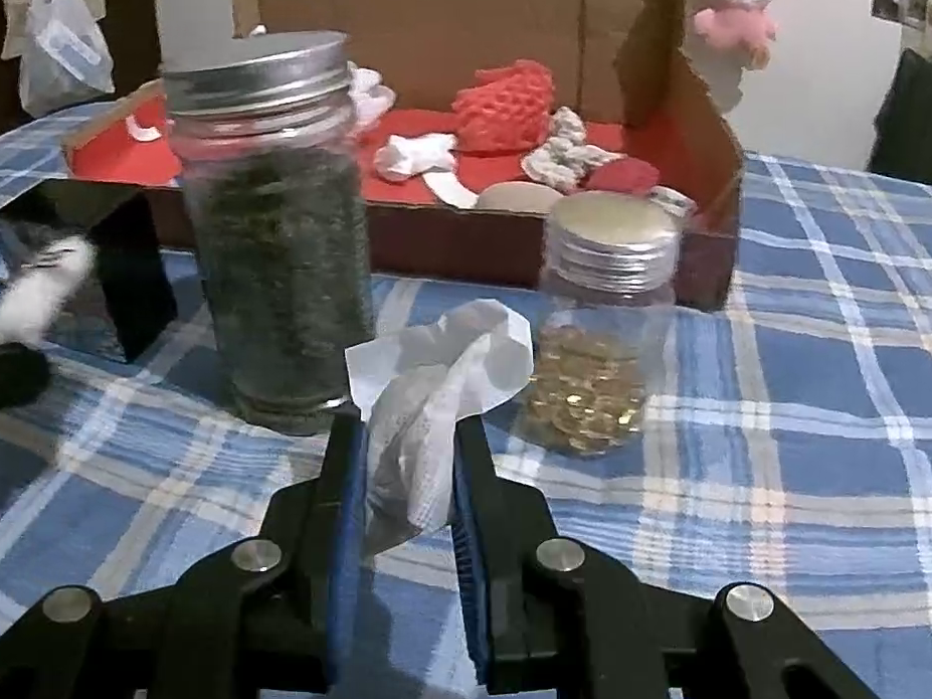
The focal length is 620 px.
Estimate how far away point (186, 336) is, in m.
0.263
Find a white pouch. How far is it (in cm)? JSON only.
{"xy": [63, 50], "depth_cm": 106.0}
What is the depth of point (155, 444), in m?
0.203
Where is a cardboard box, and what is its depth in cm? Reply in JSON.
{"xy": [426, 18], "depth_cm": 47.8}
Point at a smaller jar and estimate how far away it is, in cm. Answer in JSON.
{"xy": [610, 245], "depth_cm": 16.2}
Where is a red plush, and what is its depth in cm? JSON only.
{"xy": [505, 114], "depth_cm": 40.9}
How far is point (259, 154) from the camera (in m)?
0.160
